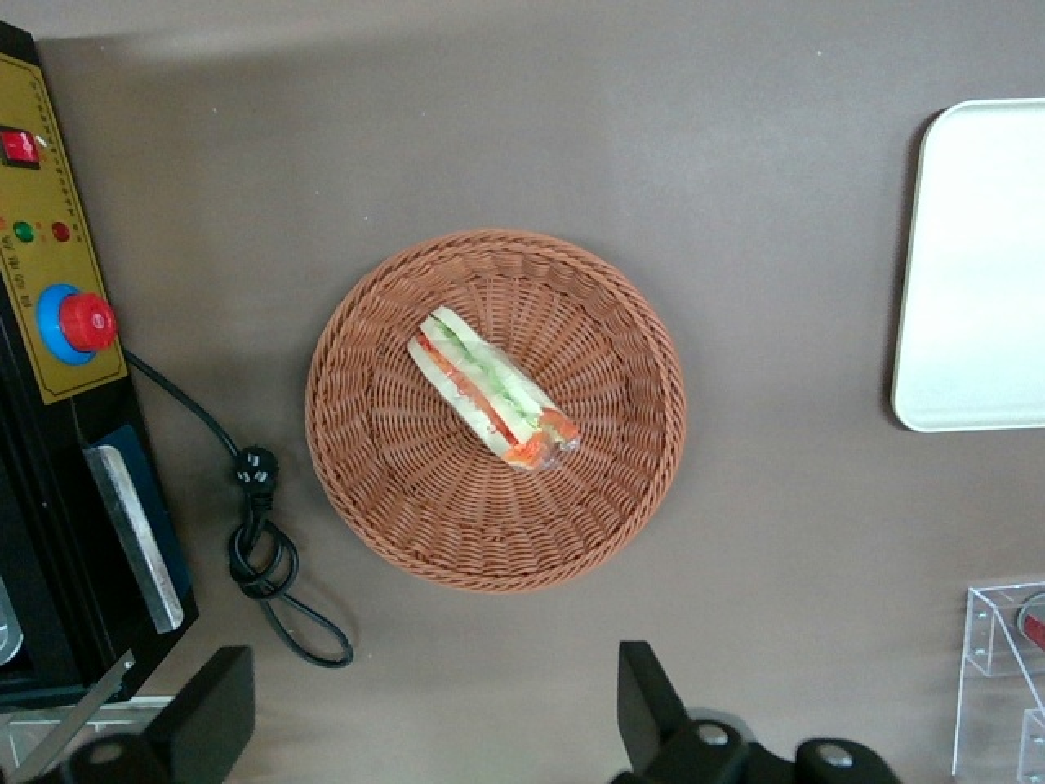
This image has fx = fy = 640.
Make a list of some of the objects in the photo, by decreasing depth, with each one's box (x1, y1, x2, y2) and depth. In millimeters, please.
1. clear acrylic box: [952, 581, 1045, 784]; 635 mm
2. brown wicker basket: [307, 230, 686, 593]; 544 mm
3. white tray: [893, 100, 1045, 431]; 537 mm
4. black power cord: [124, 348, 354, 668]; 524 mm
5. wrapped sandwich: [408, 307, 580, 470]; 434 mm

